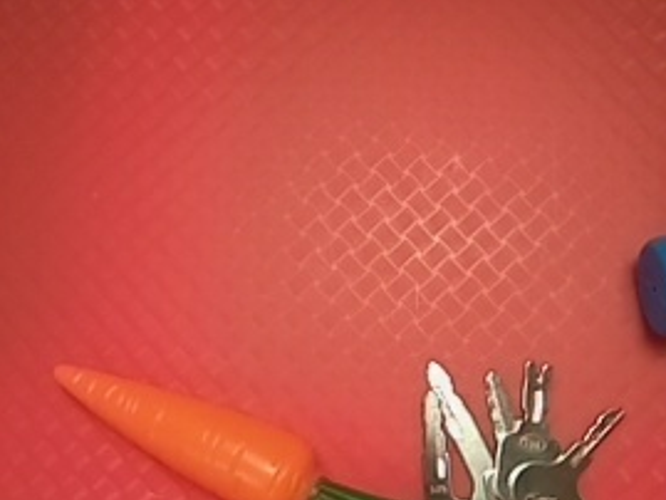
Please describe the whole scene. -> A carrot and a bunch of metal keys lie near the bottom of the view on a red textured surface. Part of a blue rounded object shows at the right edge. Light shines off the middle of the surface, and much of it is empty.
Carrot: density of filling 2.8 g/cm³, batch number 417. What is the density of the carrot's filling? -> The density of the carrot's filling is 2.8 g/cm³.
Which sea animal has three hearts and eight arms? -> An octopus
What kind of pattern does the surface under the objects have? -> A criss-cross, woven-looking pattern
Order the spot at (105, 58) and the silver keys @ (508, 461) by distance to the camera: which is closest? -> the silver keys @ (508, 461)
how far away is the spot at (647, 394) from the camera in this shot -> approx. 0.277m
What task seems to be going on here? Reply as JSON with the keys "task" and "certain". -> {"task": "possibly looking over or picking up loose items on a surface", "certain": false}
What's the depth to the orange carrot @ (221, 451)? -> approx. 0.261m
